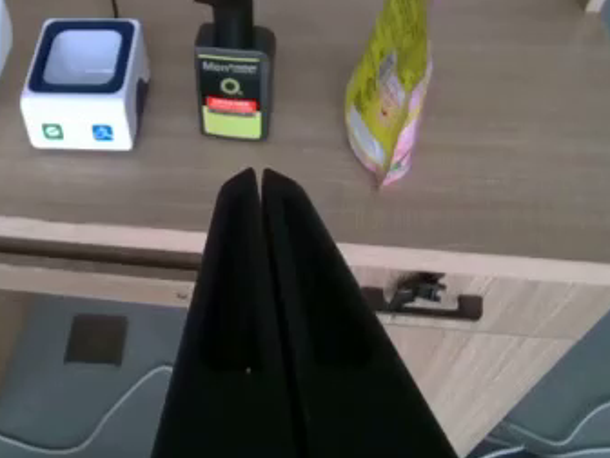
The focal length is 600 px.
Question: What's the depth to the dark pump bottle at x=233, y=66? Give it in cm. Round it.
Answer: Looks like 47cm.

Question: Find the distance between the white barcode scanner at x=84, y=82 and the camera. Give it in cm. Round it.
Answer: Estimated at 49cm.

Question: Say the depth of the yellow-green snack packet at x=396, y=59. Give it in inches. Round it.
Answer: 19in or so.

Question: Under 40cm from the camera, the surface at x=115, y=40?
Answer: no

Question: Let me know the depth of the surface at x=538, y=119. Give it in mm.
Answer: Depth: 586mm.

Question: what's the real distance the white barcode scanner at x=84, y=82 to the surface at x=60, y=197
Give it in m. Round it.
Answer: Just about 0.10m.

